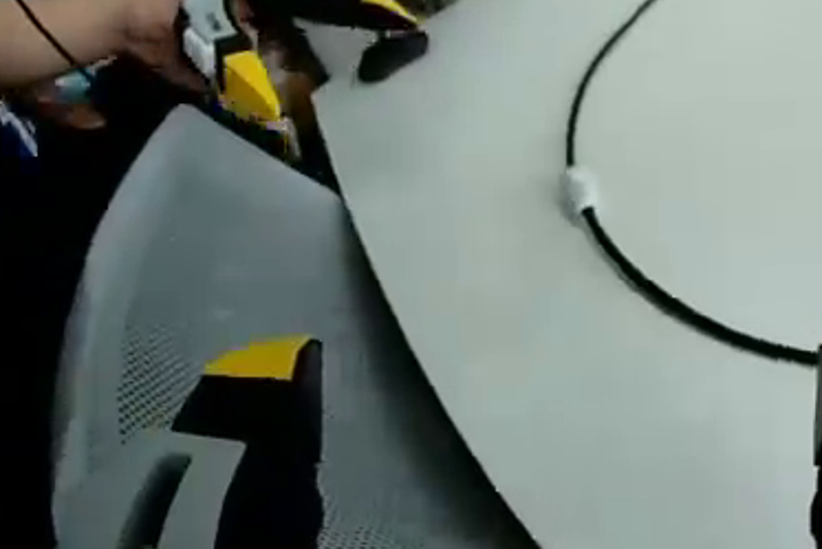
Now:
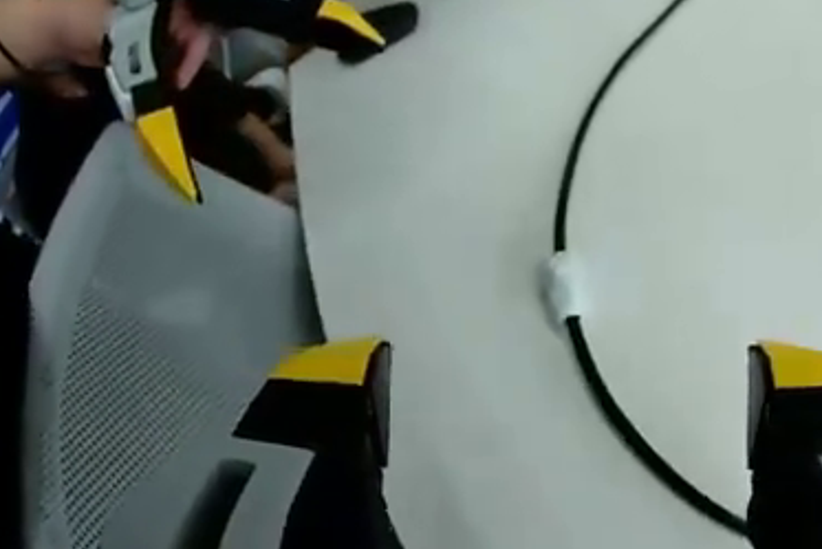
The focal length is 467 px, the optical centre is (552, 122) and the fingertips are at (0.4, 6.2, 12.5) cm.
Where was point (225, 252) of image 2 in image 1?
[276, 220]
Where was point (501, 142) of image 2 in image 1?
[510, 120]
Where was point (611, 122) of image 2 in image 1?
[599, 95]
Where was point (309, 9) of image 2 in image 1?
out of view
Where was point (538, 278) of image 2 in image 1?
[554, 190]
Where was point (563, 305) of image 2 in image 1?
[580, 199]
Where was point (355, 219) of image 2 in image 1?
[390, 190]
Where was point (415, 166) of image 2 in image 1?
[440, 147]
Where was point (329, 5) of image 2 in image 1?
out of view
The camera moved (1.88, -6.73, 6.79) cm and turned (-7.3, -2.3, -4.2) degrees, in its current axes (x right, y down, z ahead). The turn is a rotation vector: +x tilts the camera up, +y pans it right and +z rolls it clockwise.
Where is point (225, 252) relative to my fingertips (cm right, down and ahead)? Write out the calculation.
In image 1: (276, 220)
Lens distortion: too large to triangulate
Depth ≈ 24.9 cm
Right of the camera ≈ -22.0 cm
Down from the camera ≈ 8.7 cm
Offset = (right, down, depth) - fingertips = (-22.0, 8.7, 24.9) - (0.4, 6.2, 12.5) = (-22.4, 2.5, 12.4) cm
Would closing now pinch that exact spot? no
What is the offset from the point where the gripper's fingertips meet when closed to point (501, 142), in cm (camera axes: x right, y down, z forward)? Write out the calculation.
In image 1: (510, 120)
Lens distortion: small
Corrected for the turn = (510, 120) rotated by (7.3, 2.3, 4.2) degrees = (531, 58)
Shift in y = 58 - 142 = -84 px
Pixels from centre = 58 - 122 = -64 px
Depth = (focal length × move down - pixels from centre × move ahead) / shift = (467 × (-6.73) - (-64) × 6.79) / (-84) = (-3142.91 - (-434.56)) / (-84) = -2708.35 / (-84) = 32.2 cm
Right of the camera = (x - centre x) × depth / focal length = (501 - 552) × 32.2 / 467 = -3.5 cm
Down from the camera = (y - centre y) × depth / focal length = (142 - 122) × 32.2 / 467 = 1.4 cm
Offset = (right, down, depth) - fingertips = (-3.5, 1.4, 32.2) - (0.4, 6.2, 12.5) = (-3.9, -4.8, 19.7) cm
Would closing now pinch that exact spot? no
